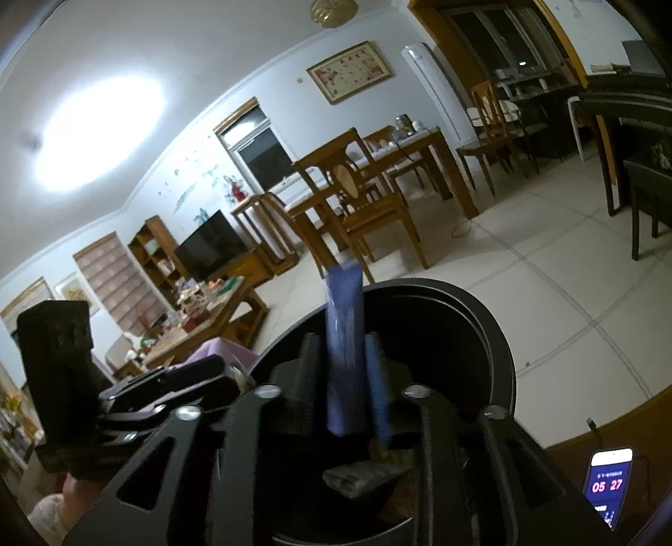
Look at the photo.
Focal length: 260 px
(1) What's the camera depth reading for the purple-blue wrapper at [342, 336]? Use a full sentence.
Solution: The depth of the purple-blue wrapper at [342, 336] is 0.13 metres.
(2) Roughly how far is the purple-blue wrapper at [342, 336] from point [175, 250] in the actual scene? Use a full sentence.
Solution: As the crow flies, the purple-blue wrapper at [342, 336] to point [175, 250] is 4.44 metres.
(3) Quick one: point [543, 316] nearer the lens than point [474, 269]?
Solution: yes
